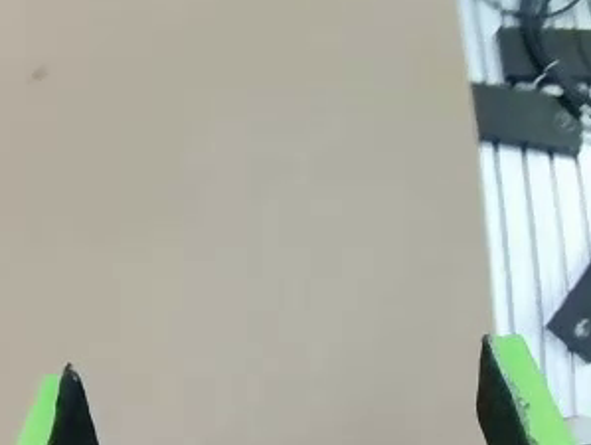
Seen from the camera, the surface at (210, 99) lies at a depth of 21.9 in.
In this image, the depth of the surface at (576, 202) is roughly 27.6 in.
The camera's distance to the surface at (22, 345) comes out to 19.6 in.
Seen from the camera, the surface at (200, 260) lies at a depth of 20.5 in.
The estimated depth of the surface at (301, 301) from the camera is 20.3 in.
The camera's distance to the surface at (445, 198) comes out to 21.3 in.
The distance from the camera to the surface at (358, 358) is 19.9 in.
